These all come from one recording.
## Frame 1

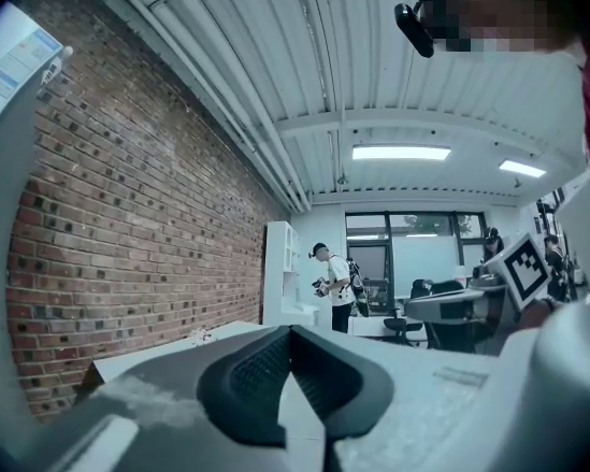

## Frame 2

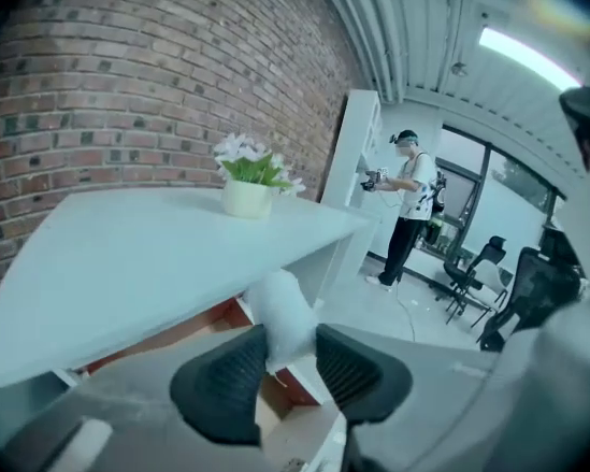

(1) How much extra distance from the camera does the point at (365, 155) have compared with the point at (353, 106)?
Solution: around 0.8 ft
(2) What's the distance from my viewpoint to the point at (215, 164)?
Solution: around 2.1 ft
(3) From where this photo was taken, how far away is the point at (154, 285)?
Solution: around 0.4 ft
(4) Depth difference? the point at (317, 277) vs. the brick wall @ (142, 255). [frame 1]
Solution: around 7.4 ft
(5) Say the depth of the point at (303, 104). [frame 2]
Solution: around 3.1 ft
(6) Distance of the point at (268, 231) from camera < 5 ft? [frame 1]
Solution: no
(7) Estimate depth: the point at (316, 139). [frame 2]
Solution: around 4.0 ft
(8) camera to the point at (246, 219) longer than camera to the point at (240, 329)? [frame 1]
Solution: yes
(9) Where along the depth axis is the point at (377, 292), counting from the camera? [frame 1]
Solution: around 9.4 ft
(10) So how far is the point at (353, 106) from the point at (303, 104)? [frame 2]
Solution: around 2.2 ft
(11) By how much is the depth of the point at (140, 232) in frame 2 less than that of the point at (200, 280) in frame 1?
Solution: 2.8 ft
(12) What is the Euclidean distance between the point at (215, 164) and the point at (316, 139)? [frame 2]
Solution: around 3.0 ft
